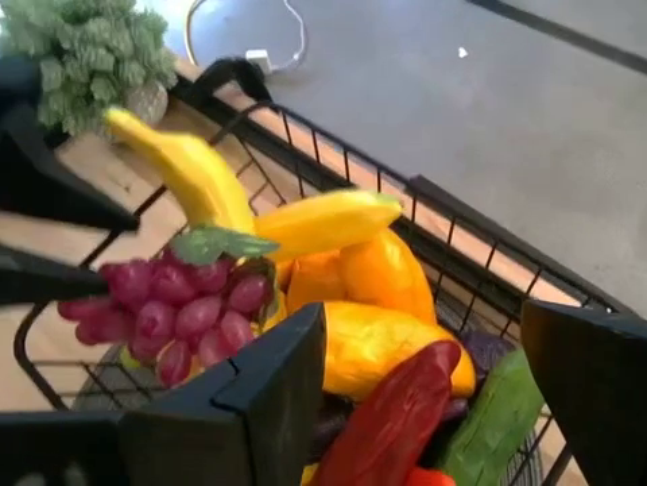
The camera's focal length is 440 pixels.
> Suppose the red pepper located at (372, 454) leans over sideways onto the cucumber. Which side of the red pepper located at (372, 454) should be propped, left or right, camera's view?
right
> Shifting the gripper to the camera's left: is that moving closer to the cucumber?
no
